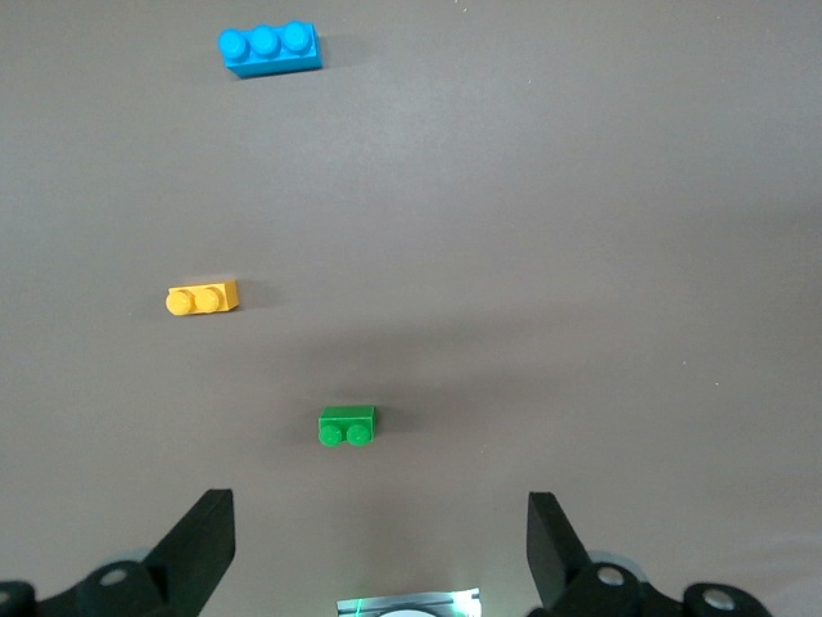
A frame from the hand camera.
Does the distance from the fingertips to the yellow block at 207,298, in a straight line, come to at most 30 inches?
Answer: Yes.
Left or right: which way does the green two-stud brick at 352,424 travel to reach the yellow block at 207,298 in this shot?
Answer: left
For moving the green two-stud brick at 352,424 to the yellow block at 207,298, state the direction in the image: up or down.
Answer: up
